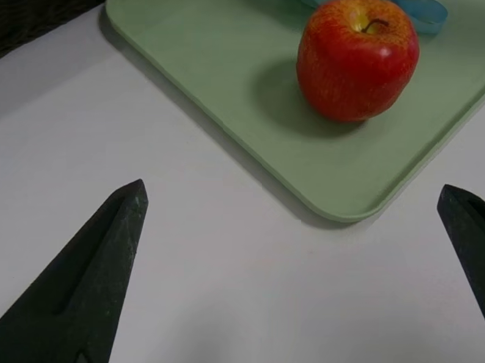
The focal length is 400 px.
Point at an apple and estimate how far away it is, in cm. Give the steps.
Location: (358, 51)
Endpoints: (297, 58), (418, 58)
Size in the image = 418 - 297 = 121 px
True size: about 7.5 cm
Depth = focal length * true size / size in the image = 400 * 7.5 / 121 = 24.8 cm
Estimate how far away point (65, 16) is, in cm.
30.0
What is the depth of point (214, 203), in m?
0.257
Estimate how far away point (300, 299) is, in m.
0.236
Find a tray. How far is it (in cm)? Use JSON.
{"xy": [214, 33], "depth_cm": 31.7}
